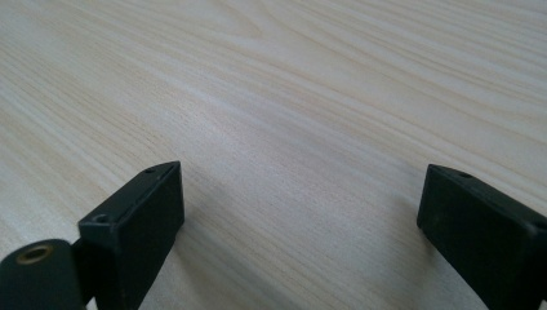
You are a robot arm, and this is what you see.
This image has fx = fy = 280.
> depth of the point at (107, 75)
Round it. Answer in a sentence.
I'd estimate 5in.
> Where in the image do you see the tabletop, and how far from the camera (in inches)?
(290, 97), 5in
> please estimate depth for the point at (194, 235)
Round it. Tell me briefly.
Roughly 4in from the viewpoint.
